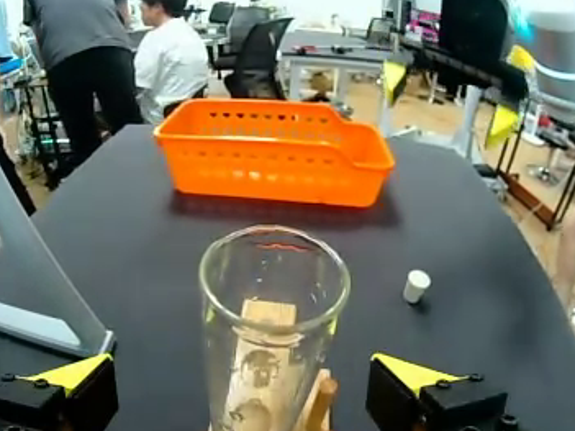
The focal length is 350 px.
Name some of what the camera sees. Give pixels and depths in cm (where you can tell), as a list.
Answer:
- clear glass test tube (264,348)
- orange bin (272,151): 39.1 cm

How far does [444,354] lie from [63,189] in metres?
0.532

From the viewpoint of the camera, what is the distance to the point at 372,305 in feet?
1.022

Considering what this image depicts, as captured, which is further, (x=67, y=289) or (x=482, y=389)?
(x=67, y=289)

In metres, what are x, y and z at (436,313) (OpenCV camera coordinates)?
(0.147, 0.092, 0.306)

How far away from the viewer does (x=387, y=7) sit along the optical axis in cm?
434.6

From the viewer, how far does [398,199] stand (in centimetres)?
46.8

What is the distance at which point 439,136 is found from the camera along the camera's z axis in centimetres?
251.0

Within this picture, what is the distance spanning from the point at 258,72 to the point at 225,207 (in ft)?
3.676

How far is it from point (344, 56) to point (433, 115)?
7.767ft

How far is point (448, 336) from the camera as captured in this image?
28.3cm

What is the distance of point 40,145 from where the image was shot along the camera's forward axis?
5.958 ft

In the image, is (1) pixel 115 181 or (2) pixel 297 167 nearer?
(2) pixel 297 167

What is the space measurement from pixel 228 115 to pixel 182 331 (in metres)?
0.355

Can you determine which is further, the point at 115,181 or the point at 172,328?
the point at 115,181

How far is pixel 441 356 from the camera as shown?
266 mm

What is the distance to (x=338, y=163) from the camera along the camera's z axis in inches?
15.53

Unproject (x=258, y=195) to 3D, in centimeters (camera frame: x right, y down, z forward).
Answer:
(-3.7, -2.5, 43.9)
